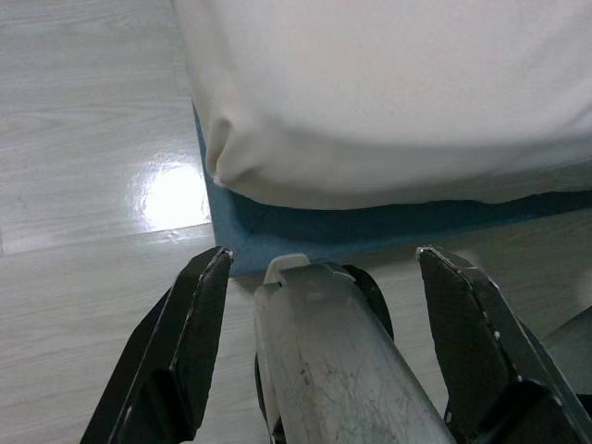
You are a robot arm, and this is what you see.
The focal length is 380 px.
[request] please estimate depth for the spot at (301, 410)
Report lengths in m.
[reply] 0.156 m
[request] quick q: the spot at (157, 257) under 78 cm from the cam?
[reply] Yes
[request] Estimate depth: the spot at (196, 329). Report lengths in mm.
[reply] 81 mm
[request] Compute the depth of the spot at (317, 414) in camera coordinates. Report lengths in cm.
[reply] 14.7 cm
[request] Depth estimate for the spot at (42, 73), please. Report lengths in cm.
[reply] 51.5 cm
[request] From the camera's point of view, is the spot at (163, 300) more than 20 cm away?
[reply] No
